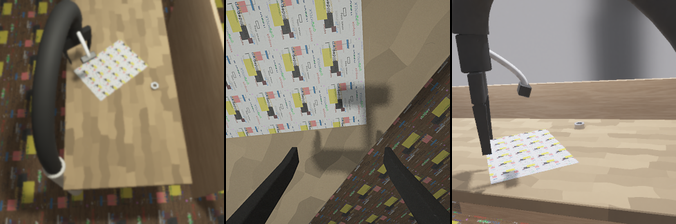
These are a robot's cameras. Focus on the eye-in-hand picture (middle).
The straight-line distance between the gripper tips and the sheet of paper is 12 cm.
